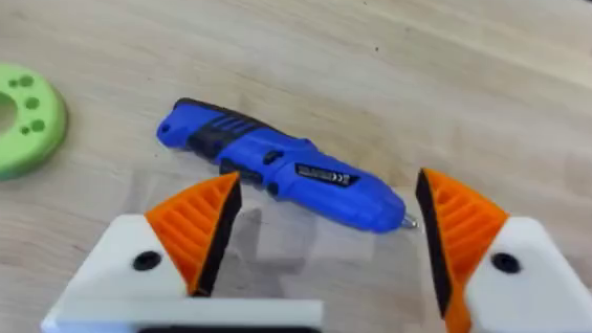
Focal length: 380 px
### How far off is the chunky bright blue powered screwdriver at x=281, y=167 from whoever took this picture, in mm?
296 mm

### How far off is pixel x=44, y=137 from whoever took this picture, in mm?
297 mm

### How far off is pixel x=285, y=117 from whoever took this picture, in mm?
352 mm

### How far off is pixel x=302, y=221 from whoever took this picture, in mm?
326 mm

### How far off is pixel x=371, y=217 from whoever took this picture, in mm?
291 mm

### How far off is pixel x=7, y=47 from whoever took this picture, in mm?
332 mm

